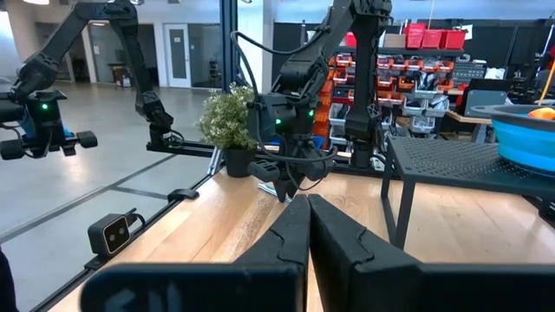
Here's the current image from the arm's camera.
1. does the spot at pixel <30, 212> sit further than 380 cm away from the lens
no
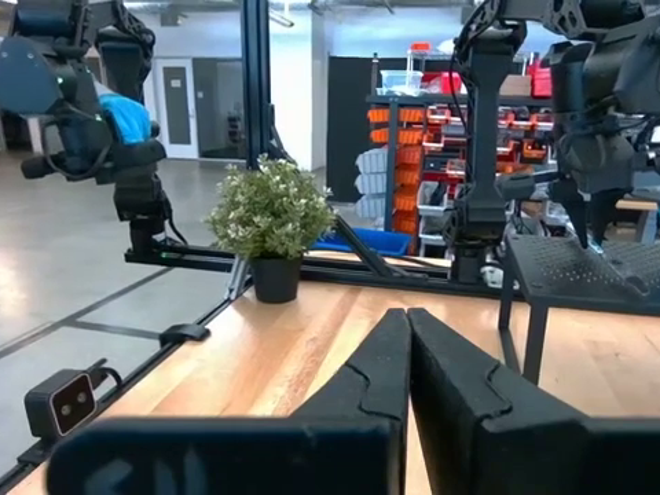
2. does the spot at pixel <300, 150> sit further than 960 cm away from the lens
no
